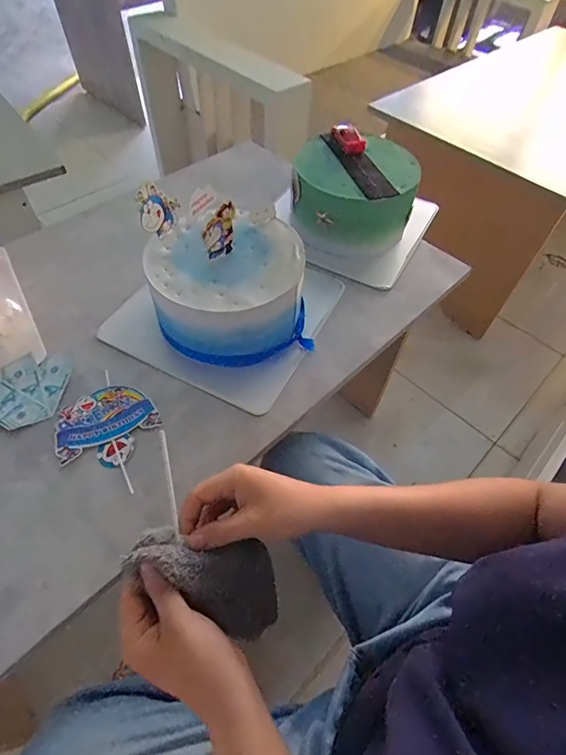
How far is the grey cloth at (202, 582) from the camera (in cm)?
30.6
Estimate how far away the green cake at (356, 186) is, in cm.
66.6
